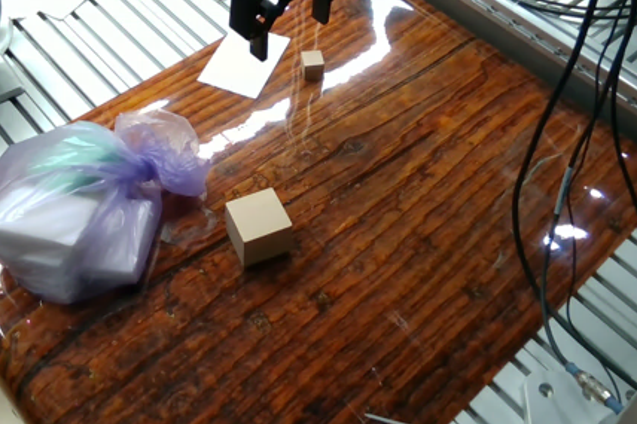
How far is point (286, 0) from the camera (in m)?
0.669
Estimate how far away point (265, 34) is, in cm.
69.1
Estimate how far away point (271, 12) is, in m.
0.670
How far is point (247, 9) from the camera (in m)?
0.647
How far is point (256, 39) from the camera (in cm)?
69.3
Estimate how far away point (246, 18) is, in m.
0.655
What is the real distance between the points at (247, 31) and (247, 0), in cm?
3.5
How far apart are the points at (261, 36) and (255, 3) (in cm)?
5.3
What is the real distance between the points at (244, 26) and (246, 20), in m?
0.008
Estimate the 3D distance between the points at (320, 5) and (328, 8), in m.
0.012
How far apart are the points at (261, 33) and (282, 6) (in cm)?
3.3
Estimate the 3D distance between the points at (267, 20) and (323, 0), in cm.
9.3
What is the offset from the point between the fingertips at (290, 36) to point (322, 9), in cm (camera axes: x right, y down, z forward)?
3.4, -3.0, 0.5
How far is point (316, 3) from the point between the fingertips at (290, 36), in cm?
4.7
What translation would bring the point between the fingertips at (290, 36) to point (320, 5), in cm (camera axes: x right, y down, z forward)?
3.2, -3.4, 0.3
